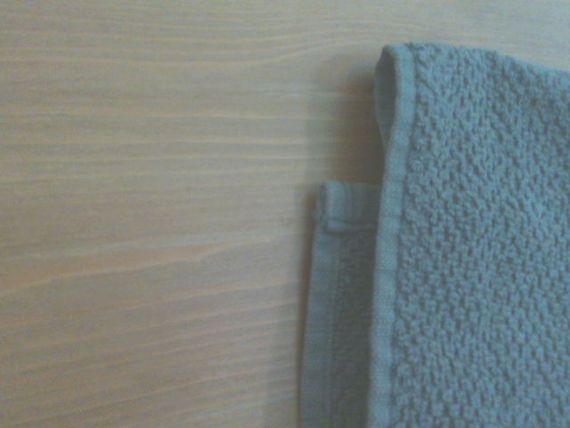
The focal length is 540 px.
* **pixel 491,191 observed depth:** 16.8 centimeters
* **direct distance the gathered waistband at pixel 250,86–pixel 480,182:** no gathered waistband visible
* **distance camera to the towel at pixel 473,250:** 16.0 centimeters
